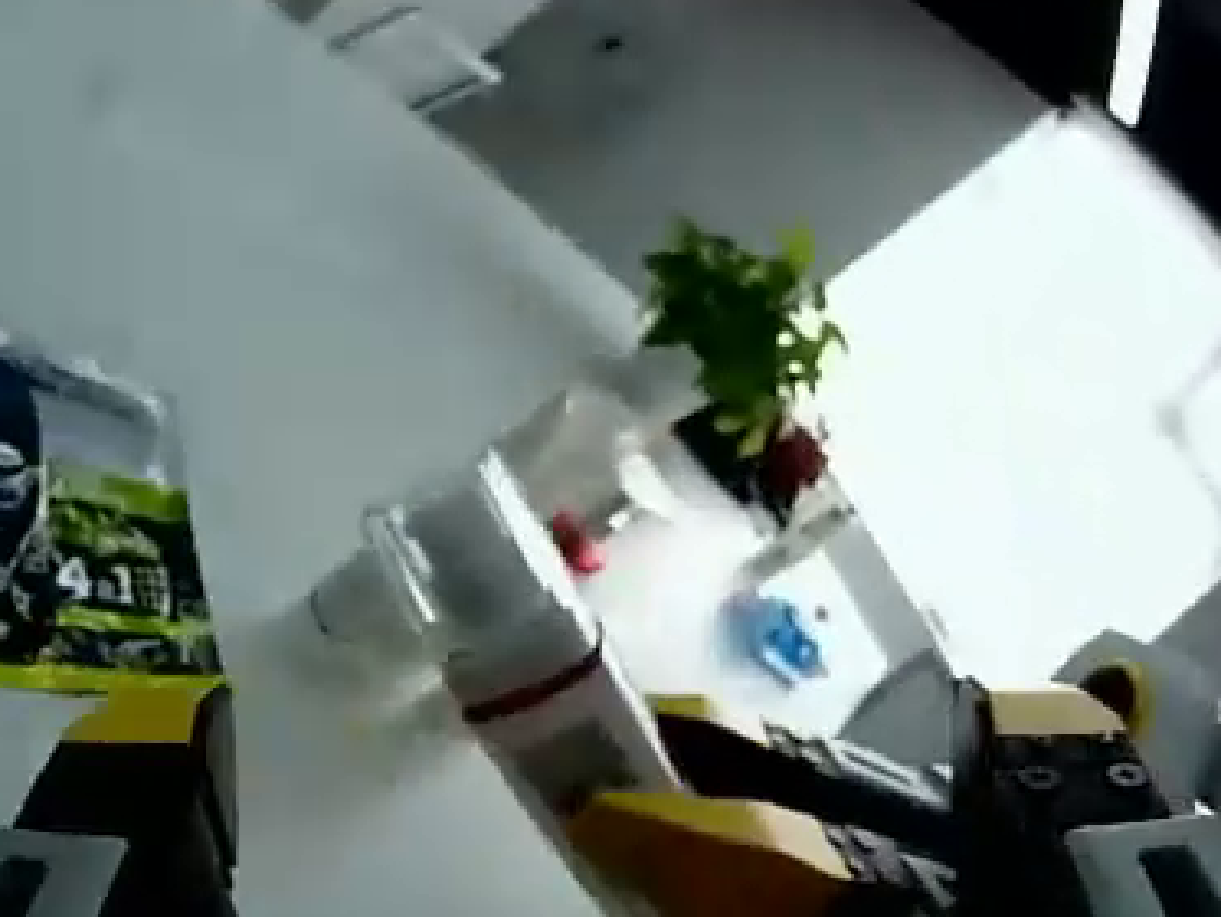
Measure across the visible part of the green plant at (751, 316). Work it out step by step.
Real span ≈ 32.8 cm
Endpoints: (679, 229), (811, 387)
Span in pixels = √((811 - 679)² + (387 - 229)²) = 206 px
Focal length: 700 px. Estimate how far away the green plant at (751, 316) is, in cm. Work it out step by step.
Distance = focal length · real span / span in pixels = 700 · 32.8 / 206 = 111.5 cm
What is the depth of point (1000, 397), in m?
2.050
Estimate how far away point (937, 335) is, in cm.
219.5
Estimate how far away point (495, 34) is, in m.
2.673
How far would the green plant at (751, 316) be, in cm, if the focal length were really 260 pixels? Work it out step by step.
Distance = focal length · real span / span in pixels = 260 · 32.8 / 206 = 41.4 cm
